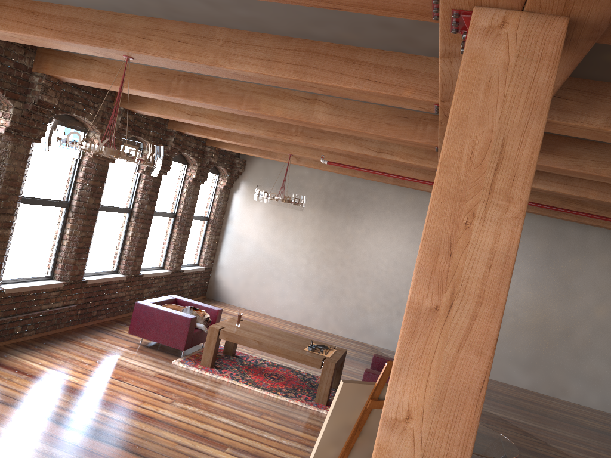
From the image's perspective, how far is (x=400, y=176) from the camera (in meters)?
6.95

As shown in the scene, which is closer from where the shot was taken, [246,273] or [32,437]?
[32,437]

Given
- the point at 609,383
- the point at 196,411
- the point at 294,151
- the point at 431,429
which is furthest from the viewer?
the point at 609,383

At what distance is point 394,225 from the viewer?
1071 cm

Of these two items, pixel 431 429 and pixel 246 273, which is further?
pixel 246 273

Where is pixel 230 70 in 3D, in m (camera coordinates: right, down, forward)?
(-0.50, -0.90, 3.55)

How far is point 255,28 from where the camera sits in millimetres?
3426

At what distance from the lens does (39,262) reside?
6704 millimetres

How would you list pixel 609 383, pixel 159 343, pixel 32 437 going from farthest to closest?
pixel 609 383 → pixel 159 343 → pixel 32 437

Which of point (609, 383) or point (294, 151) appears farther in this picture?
point (609, 383)

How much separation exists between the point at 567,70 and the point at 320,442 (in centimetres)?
200

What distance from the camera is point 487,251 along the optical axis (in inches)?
65.0

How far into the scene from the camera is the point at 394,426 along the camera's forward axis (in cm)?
168

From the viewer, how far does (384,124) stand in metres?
4.71

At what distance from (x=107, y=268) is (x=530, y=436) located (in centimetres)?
657

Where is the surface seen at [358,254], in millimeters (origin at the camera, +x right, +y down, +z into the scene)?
(1095, 1033, 10841)

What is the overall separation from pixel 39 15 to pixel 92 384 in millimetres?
3762

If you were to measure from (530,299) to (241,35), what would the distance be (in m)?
8.51

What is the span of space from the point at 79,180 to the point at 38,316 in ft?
5.91

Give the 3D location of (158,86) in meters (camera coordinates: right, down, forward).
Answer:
(-1.47, -1.18, 5.29)

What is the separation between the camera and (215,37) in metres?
3.55

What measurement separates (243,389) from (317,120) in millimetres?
3586

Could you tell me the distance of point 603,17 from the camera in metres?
1.61
